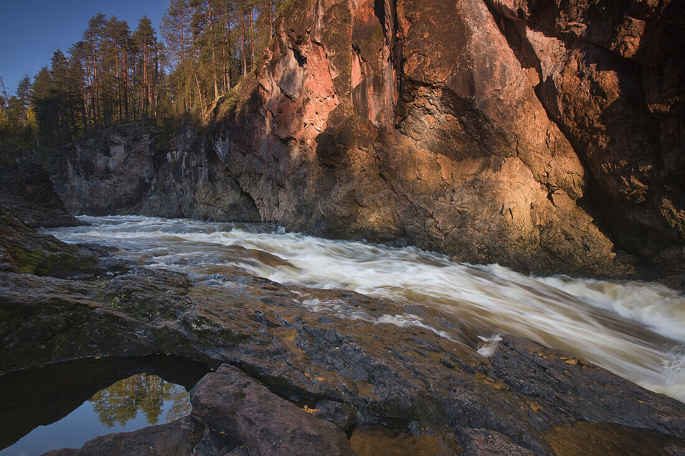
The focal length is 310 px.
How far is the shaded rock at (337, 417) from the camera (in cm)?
230.3
